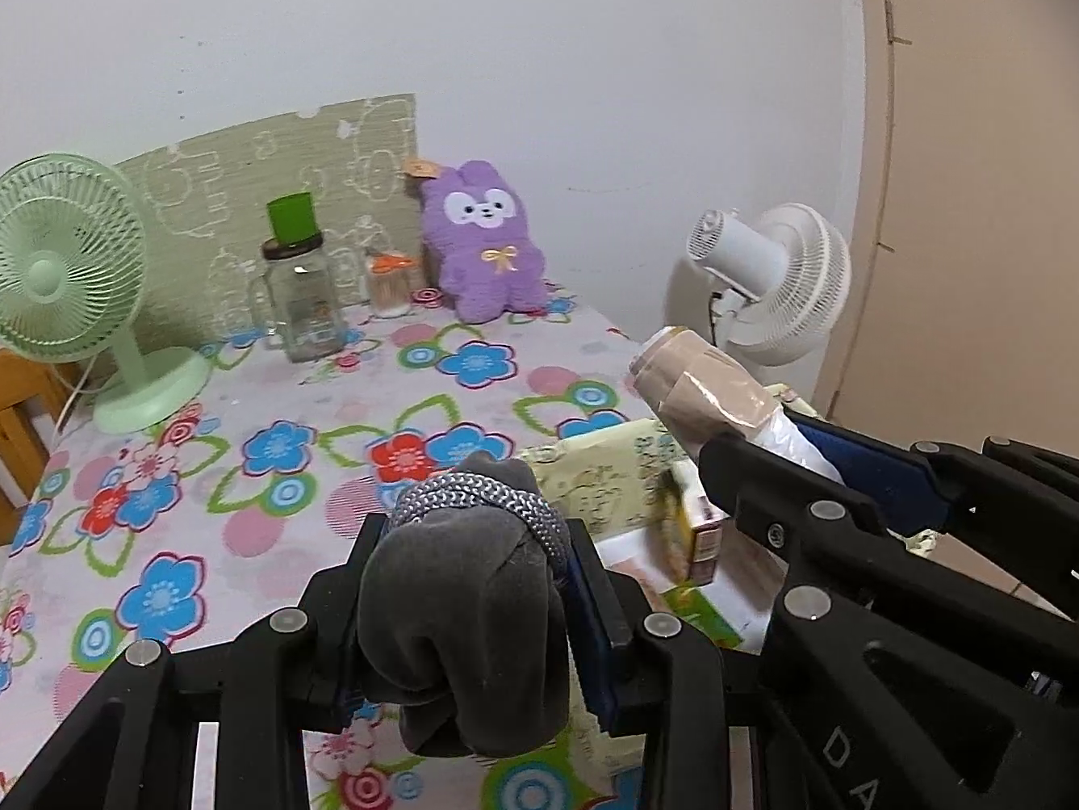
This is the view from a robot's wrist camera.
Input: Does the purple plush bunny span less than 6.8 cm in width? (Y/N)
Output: N
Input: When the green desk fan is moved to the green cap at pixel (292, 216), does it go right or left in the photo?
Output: right
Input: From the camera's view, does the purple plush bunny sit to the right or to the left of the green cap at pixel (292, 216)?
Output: right
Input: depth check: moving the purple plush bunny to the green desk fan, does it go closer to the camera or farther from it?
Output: closer
